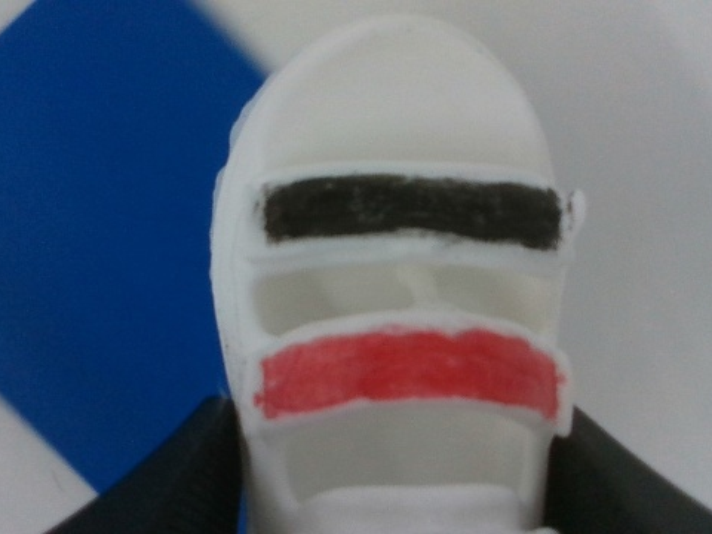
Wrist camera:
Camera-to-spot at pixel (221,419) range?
10.4 cm
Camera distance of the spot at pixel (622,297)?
19.2 cm
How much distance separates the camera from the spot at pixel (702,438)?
20.2 cm
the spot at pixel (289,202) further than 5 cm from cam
yep
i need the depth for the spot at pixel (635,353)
19.5 cm
